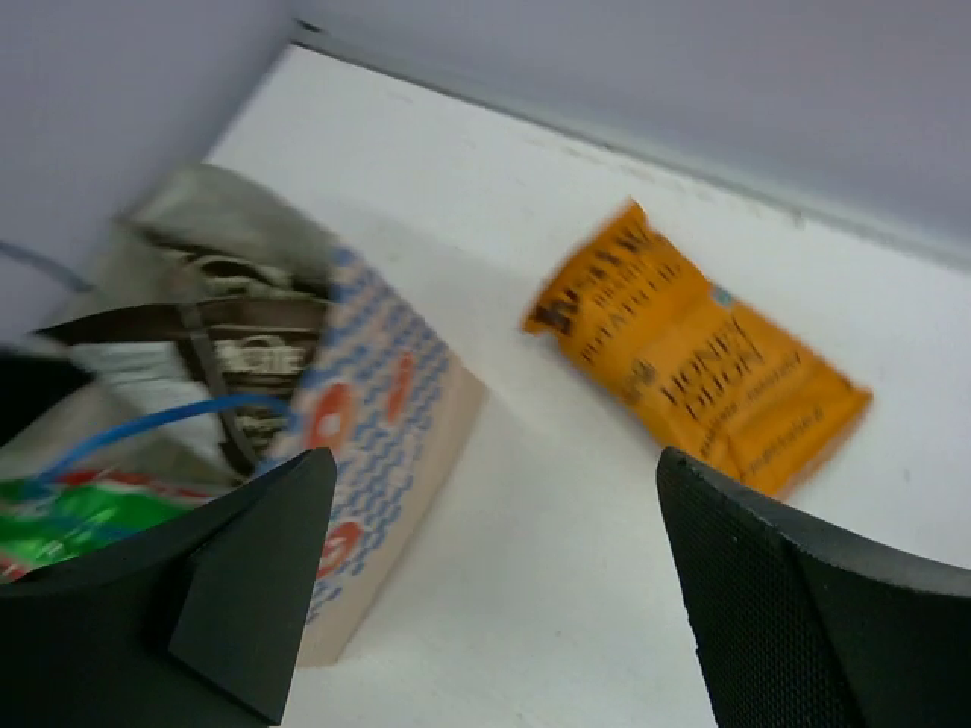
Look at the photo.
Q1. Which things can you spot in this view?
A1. An orange packet with dark lettering, an open patterned container holding several items including something green, a blue strip, and two dark gripper fingers.

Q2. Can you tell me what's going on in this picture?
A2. Two dark gripper fingers reach over a white surface where an orange packet lies to the right of an open container filled with assorted items.

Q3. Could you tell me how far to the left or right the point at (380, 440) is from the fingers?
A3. 7.4 cm to the left

